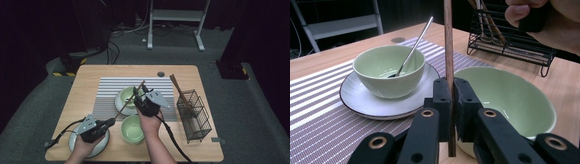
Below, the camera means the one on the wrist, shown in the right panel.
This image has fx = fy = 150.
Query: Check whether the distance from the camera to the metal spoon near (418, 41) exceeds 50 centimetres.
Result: no
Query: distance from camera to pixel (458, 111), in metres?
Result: 0.085
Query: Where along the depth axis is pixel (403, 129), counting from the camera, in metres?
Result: 0.232
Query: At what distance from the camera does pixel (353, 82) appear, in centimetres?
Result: 28.7
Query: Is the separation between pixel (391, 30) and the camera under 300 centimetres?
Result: yes
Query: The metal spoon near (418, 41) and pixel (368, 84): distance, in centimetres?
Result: 13.0
